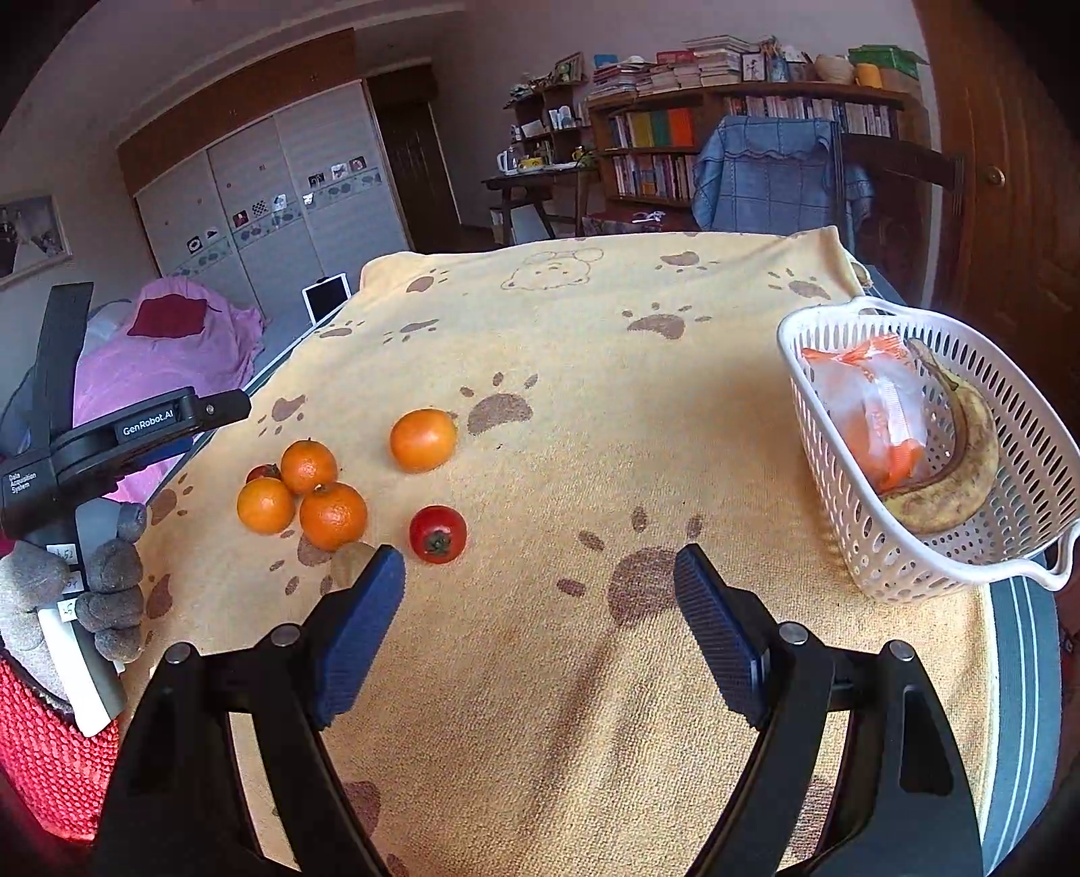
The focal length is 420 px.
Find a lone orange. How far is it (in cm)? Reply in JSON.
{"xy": [422, 439], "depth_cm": 23.4}
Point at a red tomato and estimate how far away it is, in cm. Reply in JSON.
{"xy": [437, 534], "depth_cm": 18.7}
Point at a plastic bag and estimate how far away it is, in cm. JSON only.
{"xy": [871, 404], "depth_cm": 14.6}
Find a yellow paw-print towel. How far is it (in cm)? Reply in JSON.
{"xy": [607, 439], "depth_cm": 23.8}
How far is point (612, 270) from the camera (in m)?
0.417
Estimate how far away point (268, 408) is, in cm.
36.5
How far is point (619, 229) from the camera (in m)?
1.534
